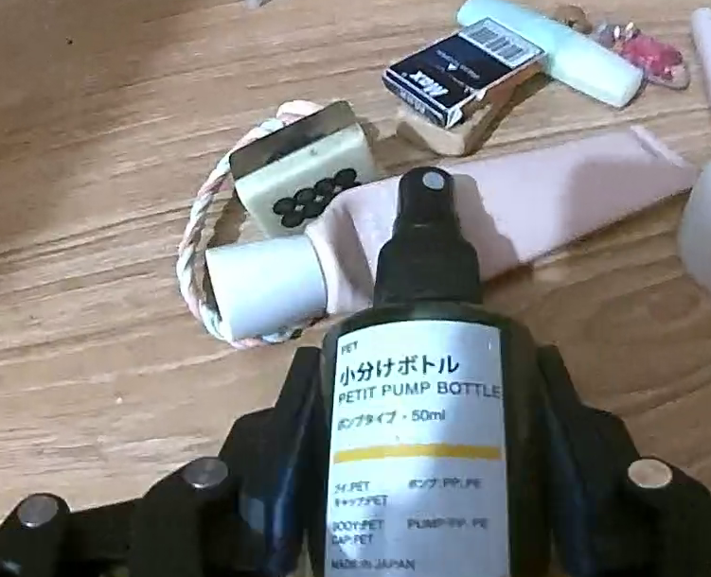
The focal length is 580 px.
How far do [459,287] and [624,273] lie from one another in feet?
0.210

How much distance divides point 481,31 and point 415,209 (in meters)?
0.089

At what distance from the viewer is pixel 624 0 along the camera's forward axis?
0.707 feet

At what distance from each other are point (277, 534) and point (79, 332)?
0.097m

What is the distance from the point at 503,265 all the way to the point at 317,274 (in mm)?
47

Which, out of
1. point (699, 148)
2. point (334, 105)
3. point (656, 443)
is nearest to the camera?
point (656, 443)

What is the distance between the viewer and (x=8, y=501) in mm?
122

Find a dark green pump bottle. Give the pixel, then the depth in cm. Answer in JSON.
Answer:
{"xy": [420, 448], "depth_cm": 8.5}

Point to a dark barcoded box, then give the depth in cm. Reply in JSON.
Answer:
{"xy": [463, 70], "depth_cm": 16.3}

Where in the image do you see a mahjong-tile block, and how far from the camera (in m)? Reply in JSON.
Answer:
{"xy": [302, 179], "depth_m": 0.137}

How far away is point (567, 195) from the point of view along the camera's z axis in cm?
14.6

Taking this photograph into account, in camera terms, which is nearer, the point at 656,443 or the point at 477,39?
the point at 656,443

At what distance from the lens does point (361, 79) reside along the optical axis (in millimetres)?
192

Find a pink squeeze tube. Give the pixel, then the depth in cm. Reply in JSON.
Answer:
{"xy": [506, 212], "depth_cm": 14.2}

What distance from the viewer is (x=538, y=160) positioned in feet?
0.494

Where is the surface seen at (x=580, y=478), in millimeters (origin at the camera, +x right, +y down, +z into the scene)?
(32, 28, 77)

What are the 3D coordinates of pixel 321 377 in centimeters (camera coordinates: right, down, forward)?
(-0.6, 1.6, 10.2)

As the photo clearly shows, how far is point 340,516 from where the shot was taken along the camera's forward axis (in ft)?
0.278

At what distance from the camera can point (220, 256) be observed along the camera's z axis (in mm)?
123

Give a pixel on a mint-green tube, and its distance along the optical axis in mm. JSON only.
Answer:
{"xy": [553, 46], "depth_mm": 179}

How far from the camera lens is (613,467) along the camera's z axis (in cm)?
7.8

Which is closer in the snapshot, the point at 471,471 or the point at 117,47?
the point at 471,471
